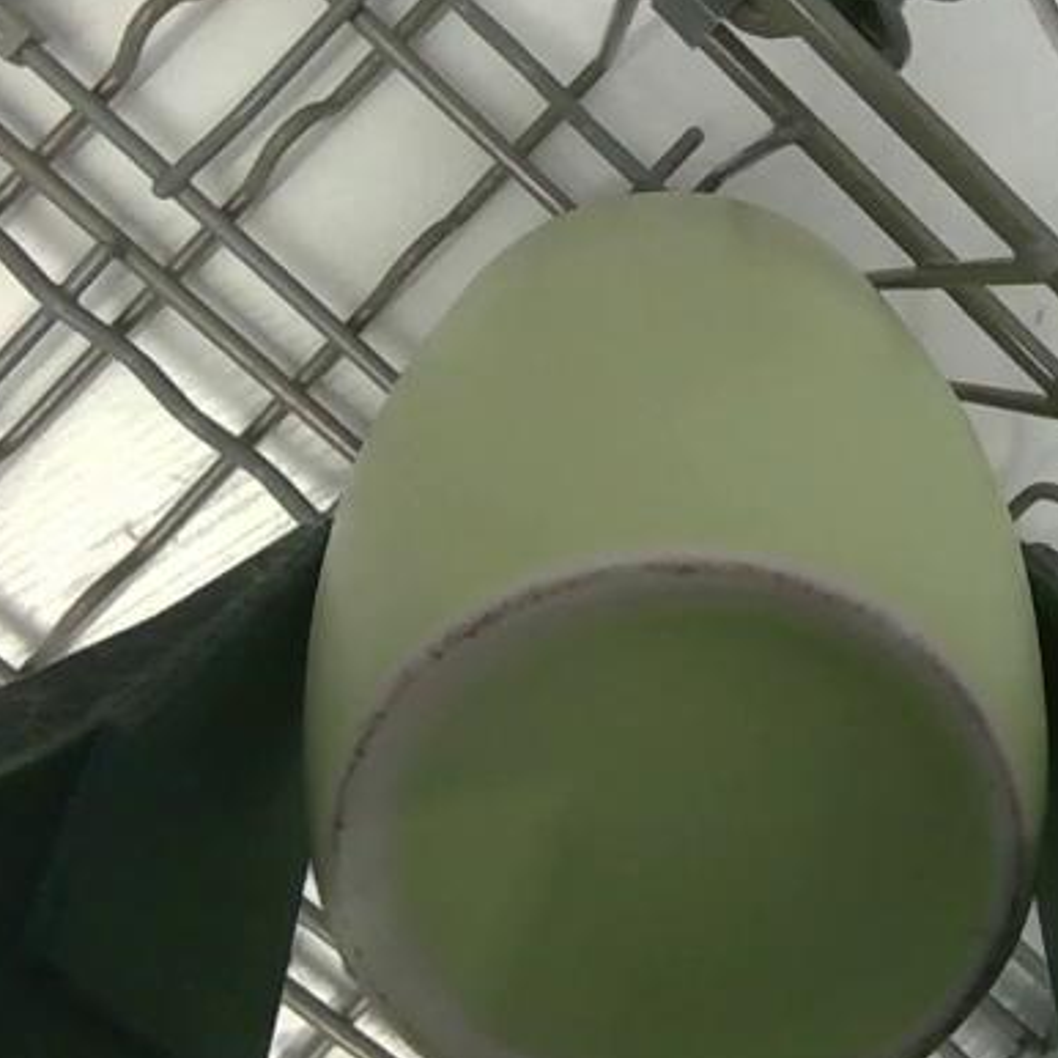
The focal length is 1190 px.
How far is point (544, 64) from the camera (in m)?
0.214
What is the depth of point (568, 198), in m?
0.217
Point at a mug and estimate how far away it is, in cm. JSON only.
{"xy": [672, 475], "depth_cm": 9.3}
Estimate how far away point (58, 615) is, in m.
0.211
